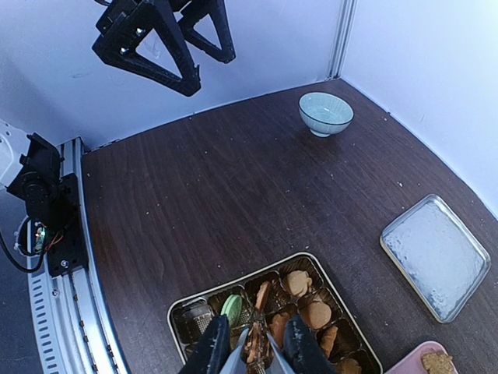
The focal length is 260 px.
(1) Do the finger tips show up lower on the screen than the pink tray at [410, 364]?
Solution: nope
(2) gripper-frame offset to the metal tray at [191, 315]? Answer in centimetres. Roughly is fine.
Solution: left 7 cm / down 15 cm / forward 12 cm
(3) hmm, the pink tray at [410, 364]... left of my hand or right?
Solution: right
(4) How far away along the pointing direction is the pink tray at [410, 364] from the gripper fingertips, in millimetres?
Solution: ~71 mm
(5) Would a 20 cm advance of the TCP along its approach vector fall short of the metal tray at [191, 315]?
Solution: nope
